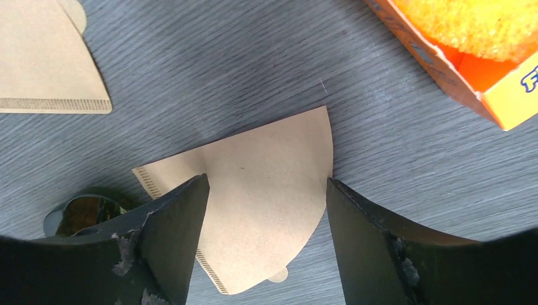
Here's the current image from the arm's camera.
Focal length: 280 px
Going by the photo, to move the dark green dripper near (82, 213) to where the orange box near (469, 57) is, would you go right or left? Right.
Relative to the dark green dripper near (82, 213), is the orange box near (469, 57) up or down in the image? Up.
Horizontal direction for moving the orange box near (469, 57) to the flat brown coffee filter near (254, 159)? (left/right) Left.
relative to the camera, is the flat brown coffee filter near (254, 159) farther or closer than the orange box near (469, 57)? Farther.
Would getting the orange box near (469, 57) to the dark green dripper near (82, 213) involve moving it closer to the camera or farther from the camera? Farther.
